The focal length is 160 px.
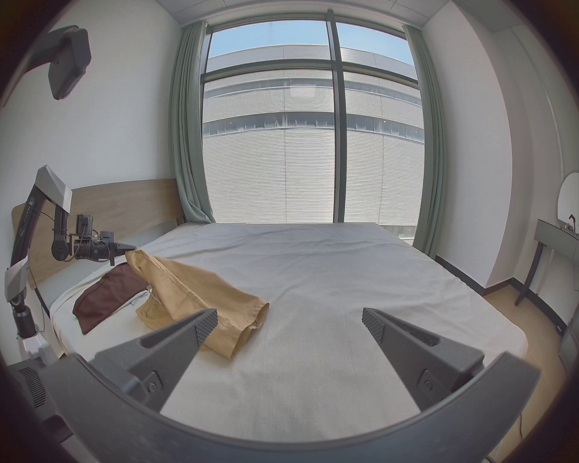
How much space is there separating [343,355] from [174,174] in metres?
1.86

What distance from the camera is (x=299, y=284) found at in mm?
563

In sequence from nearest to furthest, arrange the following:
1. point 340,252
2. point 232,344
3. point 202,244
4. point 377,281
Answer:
point 232,344 < point 377,281 < point 340,252 < point 202,244

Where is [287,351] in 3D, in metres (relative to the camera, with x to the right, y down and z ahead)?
(-0.003, 0.278, 0.307)

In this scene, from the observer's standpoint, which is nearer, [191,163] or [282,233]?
[282,233]

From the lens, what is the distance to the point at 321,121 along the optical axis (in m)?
1.31

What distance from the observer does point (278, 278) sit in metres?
0.61

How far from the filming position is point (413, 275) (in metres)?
0.55

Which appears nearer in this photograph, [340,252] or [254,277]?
[254,277]

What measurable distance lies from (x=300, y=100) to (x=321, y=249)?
141.7 cm

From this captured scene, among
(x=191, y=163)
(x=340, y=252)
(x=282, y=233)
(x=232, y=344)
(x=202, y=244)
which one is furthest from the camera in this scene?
(x=191, y=163)

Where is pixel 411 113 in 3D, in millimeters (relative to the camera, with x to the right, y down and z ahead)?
(1252, -1206, 1096)

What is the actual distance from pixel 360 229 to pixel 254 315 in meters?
1.09

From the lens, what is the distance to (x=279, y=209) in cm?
154.6

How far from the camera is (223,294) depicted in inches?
16.82

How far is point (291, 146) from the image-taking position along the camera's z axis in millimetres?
1376

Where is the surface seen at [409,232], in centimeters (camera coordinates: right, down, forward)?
(131.2, 1.4, 145.1)

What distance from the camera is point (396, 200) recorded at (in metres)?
1.37

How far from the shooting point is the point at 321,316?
1.326ft

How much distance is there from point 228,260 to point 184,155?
3.934 feet

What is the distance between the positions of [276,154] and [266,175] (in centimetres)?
22.2

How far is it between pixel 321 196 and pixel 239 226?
84.3 cm

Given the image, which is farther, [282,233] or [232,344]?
[282,233]
